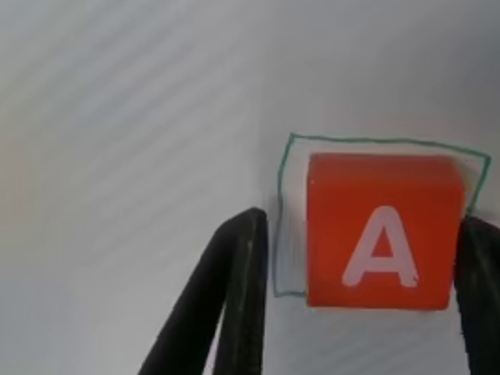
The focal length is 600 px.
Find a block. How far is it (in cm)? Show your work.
Position in the image: (385, 228)
Edge pixels: (382, 308), (387, 156)
Apparent size = sqrt((387 - 382)^2 + (308 - 156)^2) = 152 px
True size: about 3.1 cm
Depth = focal length * true size / apparent size = 600 * 3.1 / 152 = 12.2 cm
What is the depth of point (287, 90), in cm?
11.8
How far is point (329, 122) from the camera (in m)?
0.120
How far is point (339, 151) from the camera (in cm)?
12.3
